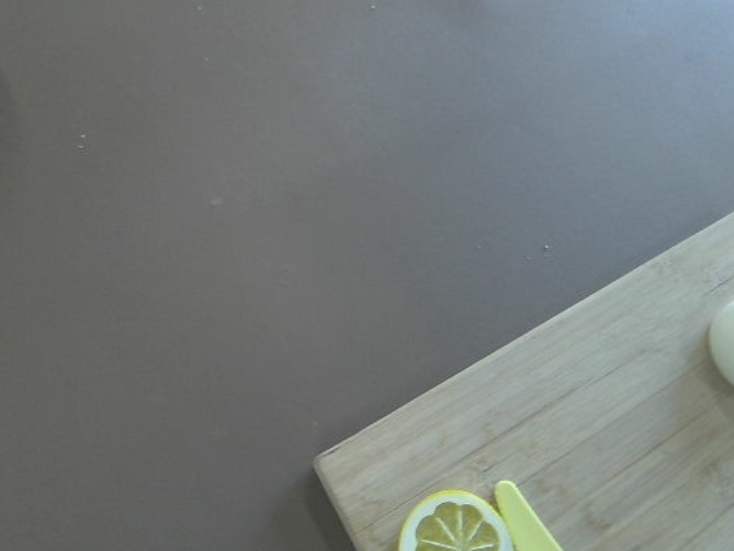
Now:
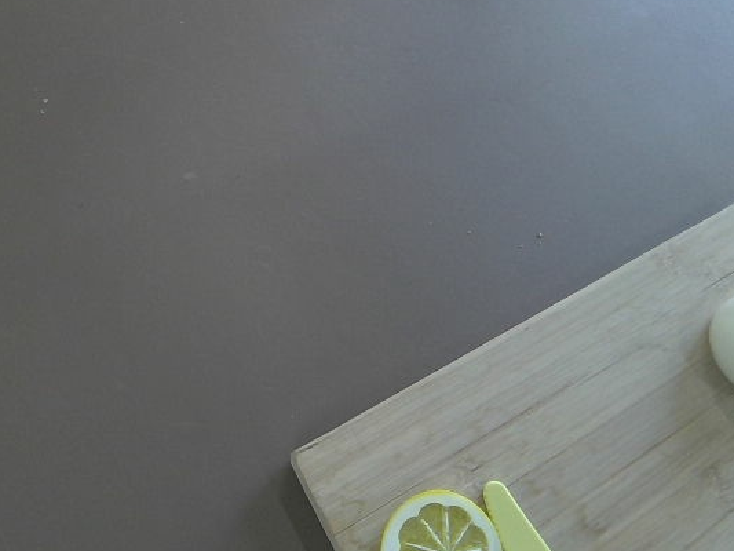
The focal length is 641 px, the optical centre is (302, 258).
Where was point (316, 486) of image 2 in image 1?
[337, 488]
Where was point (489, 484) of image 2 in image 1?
[500, 483]
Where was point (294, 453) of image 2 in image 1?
[316, 458]
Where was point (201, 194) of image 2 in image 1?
[226, 218]
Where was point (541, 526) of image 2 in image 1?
[550, 523]
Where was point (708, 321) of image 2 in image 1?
[708, 326]
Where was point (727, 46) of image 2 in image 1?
[725, 60]
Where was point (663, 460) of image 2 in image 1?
[665, 459]
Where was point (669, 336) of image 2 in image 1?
[670, 342]
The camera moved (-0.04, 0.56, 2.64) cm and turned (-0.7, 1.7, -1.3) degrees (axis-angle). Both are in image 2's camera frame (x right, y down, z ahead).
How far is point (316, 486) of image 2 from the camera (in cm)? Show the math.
In image 1: (337, 488)
Lens distortion: small
Without the rotation = (337, 488) rotated by (0.7, -1.7, 1.3) degrees = (313, 479)
Disparity in y = 479 - 486 = -7 px, too small to triangulate
Depth ≈ 29.8 cm
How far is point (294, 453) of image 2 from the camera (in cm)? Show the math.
In image 1: (316, 458)
Lens distortion: small
Without the rotation = (316, 458) rotated by (0.7, -1.7, 1.3) degrees = (293, 449)
Disparity in y = 449 - 453 = -4 px, too small to triangulate
Depth ≈ 30.7 cm
